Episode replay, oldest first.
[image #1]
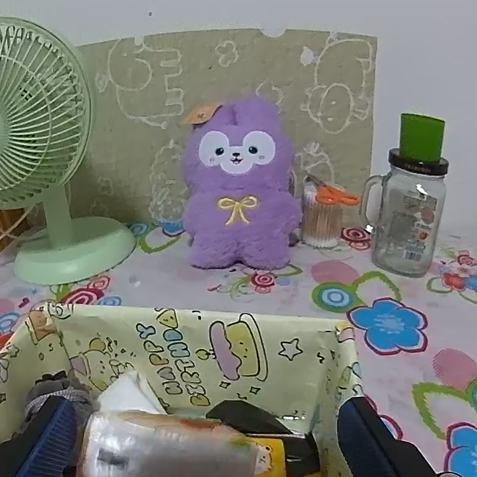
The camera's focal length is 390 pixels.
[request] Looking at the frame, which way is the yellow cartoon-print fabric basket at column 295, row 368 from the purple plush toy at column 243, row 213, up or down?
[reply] Down
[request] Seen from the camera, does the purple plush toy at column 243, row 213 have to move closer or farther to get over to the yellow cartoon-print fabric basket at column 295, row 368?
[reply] Closer
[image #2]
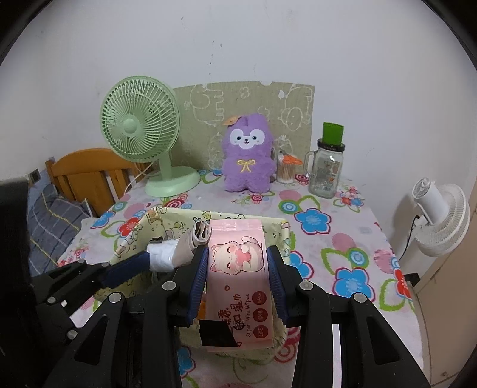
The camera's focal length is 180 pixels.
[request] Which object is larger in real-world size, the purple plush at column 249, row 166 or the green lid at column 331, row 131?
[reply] The purple plush
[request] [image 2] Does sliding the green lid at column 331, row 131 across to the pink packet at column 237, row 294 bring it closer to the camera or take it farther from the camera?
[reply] Closer
